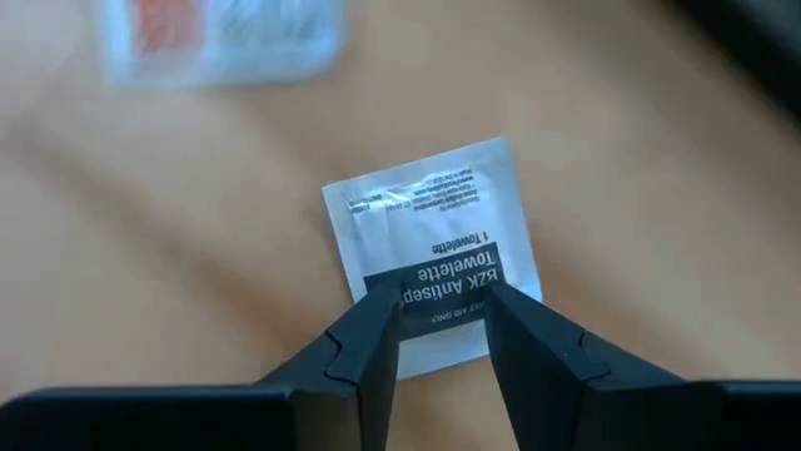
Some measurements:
How much should the hand move in the plane at right angles to the fingers to point right at the white packet at column 179, row 43? [centimetres] Leave out the unit. Use signs: + is right and down.
[-5.9, -6.2]

If I'm looking through this camera, how far away is the white packet at column 179, row 43? [centimetres] Leave out the unit.
8.5

